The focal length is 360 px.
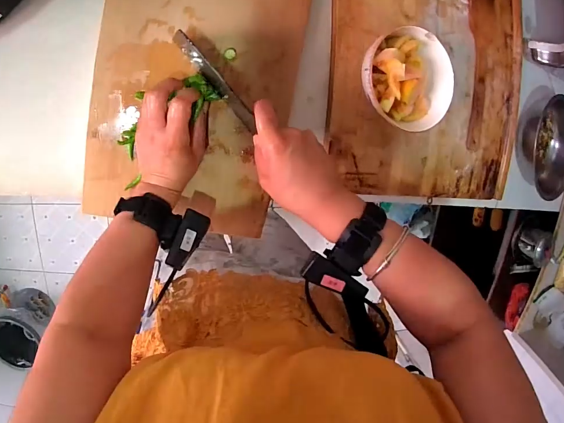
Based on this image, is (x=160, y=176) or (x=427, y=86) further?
(x=427, y=86)

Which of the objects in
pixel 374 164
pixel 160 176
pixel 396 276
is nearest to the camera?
pixel 396 276

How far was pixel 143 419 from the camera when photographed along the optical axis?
18.3 cm

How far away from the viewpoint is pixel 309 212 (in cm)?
33.9

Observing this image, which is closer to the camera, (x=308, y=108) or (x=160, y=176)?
(x=160, y=176)

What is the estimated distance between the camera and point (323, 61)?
1.454 ft

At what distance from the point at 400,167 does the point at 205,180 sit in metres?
0.285

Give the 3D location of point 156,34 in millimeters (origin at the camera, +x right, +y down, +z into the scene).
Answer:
(-136, -210, 361)

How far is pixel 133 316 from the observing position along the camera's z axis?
30.8 centimetres

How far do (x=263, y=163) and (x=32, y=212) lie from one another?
1.128 meters

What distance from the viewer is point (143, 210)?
1.174ft

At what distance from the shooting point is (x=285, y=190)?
0.344 metres

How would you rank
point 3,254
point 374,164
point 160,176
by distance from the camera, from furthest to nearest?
point 3,254, point 374,164, point 160,176

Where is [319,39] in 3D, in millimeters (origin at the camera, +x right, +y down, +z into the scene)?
(59, -222, 427)

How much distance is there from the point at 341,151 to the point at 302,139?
151 millimetres

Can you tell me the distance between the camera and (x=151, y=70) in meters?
0.377

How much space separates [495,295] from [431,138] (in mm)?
593

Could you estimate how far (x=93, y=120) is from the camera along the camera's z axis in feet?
1.245

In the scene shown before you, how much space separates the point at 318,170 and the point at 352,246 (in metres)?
0.079

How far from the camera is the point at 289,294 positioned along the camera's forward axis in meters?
0.416

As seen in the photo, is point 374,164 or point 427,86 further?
point 374,164

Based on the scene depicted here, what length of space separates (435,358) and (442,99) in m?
0.308

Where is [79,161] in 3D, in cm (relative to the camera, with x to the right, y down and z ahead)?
(-25.3, -6.6, 39.5)
